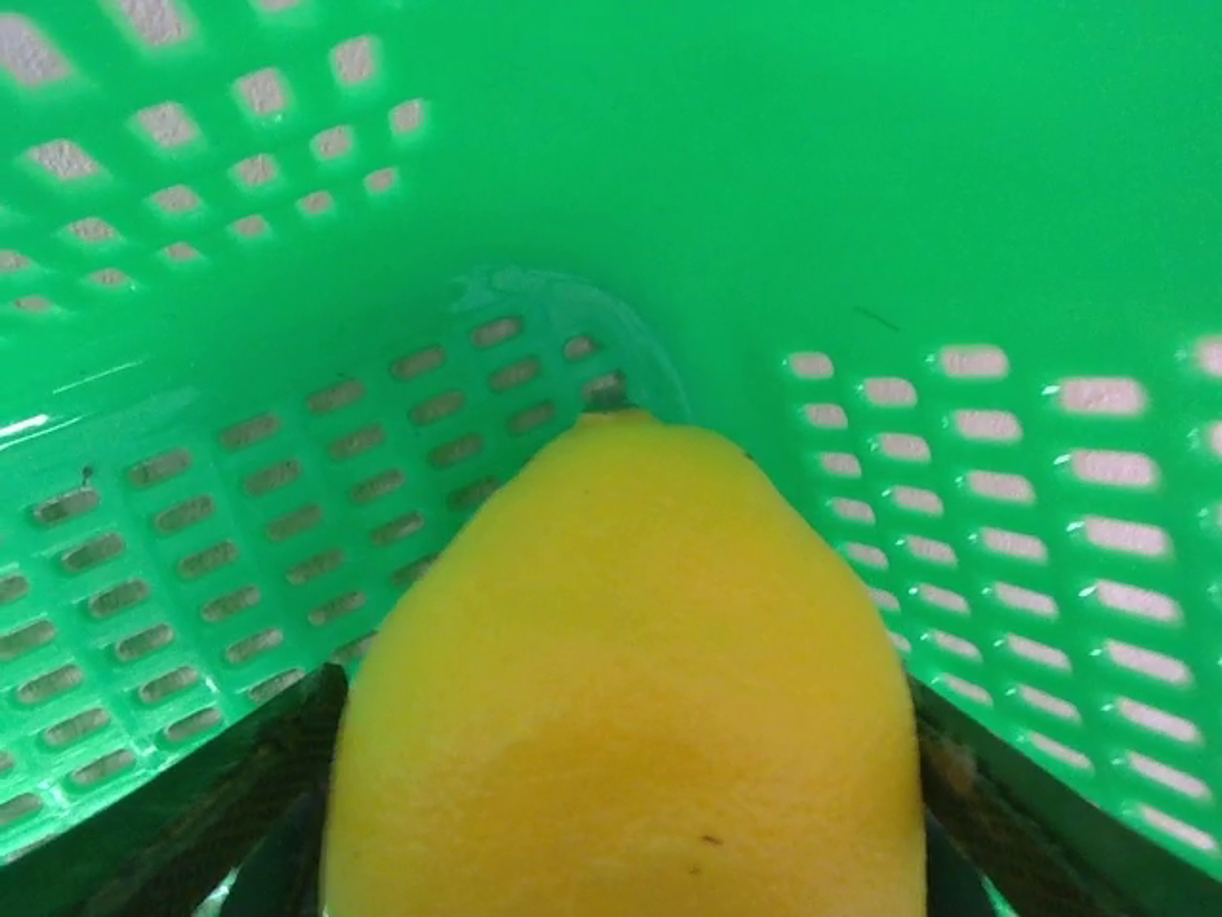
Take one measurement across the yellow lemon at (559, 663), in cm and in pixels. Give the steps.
Real size ≈ 5.7 cm
Edge pixels: (363, 663), (900, 663)
Apparent size = 900 - 363 = 537 px
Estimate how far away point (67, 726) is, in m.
0.096
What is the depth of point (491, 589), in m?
0.074
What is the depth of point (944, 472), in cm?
8.9
